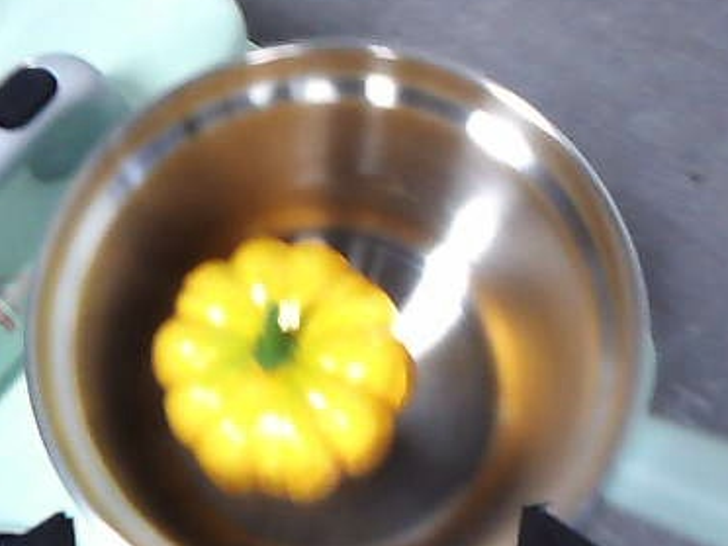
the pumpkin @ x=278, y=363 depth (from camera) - 9.8 inches.
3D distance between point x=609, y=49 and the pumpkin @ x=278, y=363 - 9.8 inches.
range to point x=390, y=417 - 10.1 inches.
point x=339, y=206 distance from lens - 10.7 inches.
